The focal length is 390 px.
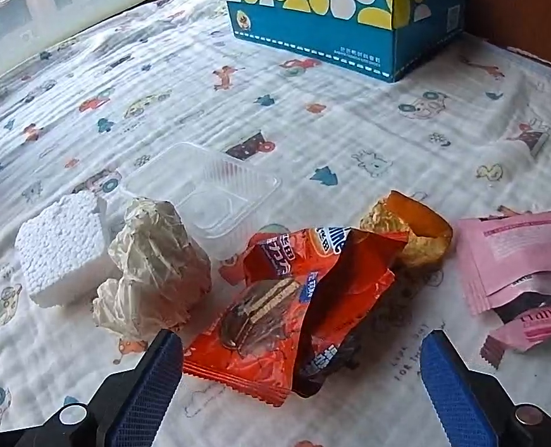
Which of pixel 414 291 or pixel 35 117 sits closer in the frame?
pixel 414 291

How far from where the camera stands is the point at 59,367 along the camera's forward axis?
6.87 inches

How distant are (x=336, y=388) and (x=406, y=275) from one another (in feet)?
0.223

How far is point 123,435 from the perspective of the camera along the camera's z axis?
0.237 feet

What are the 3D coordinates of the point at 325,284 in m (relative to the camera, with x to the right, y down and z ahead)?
(0.019, 0.024, 0.151)

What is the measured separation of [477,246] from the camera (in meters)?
0.175

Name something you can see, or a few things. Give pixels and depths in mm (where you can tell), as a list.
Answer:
- orange snack wrapper (299,312): 143 mm
- orange peel (417,230): 180 mm
- clear tray (210,198)
- foam block (63,254): 195 mm

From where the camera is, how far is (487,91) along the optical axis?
0.289 meters

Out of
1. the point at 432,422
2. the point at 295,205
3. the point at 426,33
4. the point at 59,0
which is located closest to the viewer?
the point at 432,422

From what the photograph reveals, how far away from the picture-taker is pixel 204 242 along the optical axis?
21.8 cm

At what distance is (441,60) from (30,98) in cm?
48.6

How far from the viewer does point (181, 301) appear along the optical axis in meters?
0.164

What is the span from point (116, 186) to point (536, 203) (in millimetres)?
283

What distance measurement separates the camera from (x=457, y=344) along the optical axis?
15.7 centimetres

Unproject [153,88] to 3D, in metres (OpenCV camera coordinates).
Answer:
(-0.123, -0.135, 0.362)

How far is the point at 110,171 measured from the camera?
278 millimetres

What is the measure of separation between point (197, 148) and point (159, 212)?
0.407 ft

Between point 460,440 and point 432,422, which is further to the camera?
point 432,422
